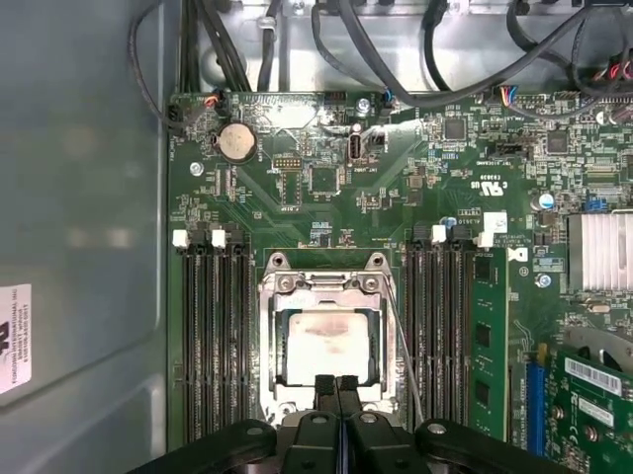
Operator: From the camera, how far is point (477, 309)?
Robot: Roughly 205 mm.
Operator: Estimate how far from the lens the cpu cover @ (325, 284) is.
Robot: Roughly 214 mm.
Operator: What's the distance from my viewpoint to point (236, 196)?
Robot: Roughly 221 mm.
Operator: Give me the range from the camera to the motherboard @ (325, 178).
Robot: Roughly 221 mm.
